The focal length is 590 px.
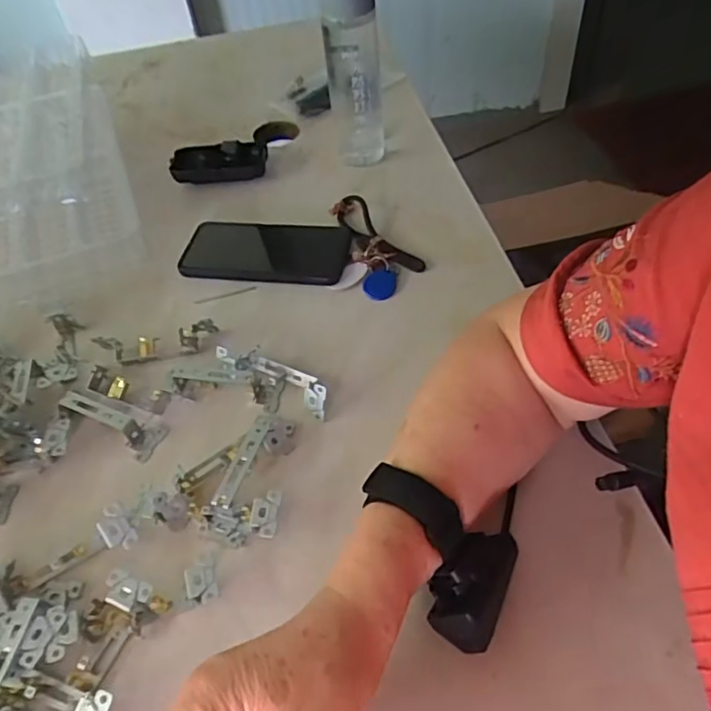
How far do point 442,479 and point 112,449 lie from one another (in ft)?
0.905

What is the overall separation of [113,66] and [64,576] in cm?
85.0

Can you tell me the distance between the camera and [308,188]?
0.674 meters

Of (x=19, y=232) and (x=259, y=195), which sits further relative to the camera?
(x=259, y=195)

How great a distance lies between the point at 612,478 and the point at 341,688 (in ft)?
0.704

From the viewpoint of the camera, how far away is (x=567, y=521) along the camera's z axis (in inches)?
16.09

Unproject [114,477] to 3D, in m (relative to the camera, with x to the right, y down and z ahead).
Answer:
(-0.188, 0.095, 0.463)

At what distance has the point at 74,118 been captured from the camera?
65.9 cm

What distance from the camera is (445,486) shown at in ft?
1.140

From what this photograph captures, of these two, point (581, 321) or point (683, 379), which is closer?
point (683, 379)

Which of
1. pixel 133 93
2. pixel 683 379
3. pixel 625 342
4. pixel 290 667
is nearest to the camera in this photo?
pixel 290 667

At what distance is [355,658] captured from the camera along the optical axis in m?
0.275

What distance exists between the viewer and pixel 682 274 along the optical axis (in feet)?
0.947

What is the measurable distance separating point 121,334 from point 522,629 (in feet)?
1.407

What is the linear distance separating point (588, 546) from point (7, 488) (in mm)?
433

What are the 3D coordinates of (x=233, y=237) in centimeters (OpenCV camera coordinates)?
(-13.1, -12.7, 63.9)

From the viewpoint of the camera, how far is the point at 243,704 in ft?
0.844

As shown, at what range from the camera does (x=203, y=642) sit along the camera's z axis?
381 millimetres

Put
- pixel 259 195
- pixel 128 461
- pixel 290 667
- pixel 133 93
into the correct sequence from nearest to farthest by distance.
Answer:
pixel 290 667 → pixel 128 461 → pixel 259 195 → pixel 133 93

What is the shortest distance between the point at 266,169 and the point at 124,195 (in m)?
0.169

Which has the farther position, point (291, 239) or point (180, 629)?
point (291, 239)

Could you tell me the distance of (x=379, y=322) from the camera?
1.805ft

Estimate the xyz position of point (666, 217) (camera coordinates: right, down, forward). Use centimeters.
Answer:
(16.1, -7.2, 30.8)
